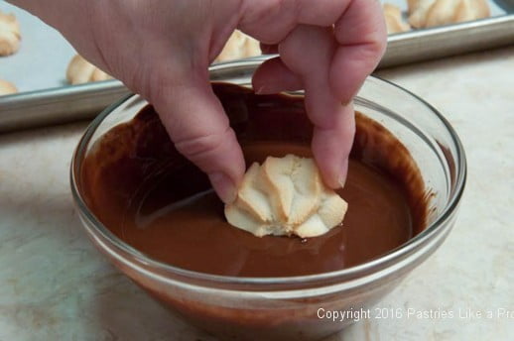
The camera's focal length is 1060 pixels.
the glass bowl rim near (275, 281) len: 140 millimetres.
